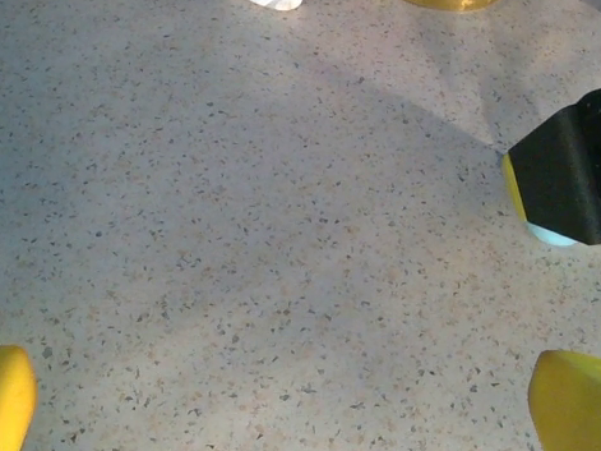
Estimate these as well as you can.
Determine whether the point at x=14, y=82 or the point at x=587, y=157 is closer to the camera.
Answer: point at x=587, y=157
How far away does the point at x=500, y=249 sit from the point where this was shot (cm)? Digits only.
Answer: 29.6
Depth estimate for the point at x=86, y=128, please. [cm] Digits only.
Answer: 28.6
